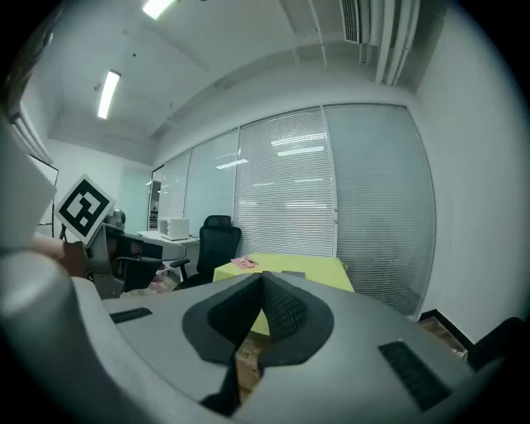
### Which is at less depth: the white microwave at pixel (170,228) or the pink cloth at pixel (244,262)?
The pink cloth.

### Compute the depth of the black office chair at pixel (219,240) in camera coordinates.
About 1.297 m.

